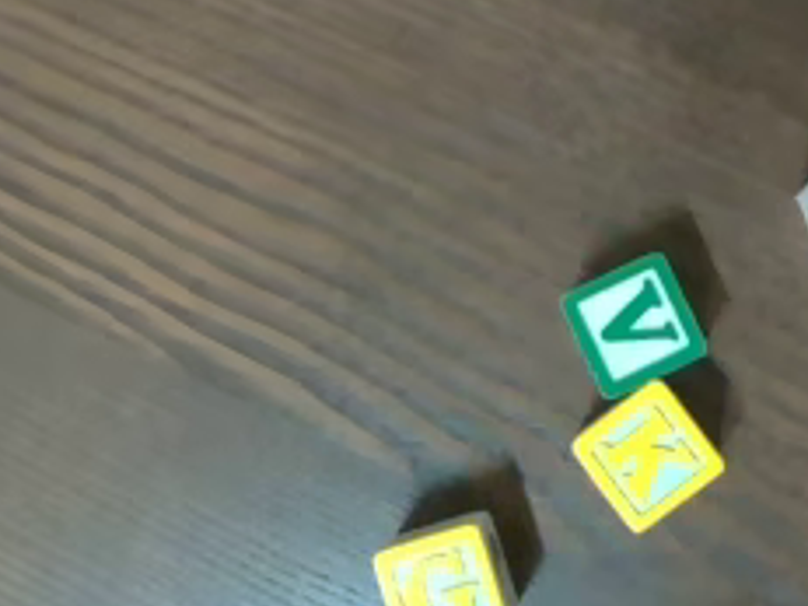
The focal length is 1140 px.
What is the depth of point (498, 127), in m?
0.34
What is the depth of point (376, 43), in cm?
33.8
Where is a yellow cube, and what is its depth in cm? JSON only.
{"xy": [652, 464], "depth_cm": 29.9}
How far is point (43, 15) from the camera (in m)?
0.34
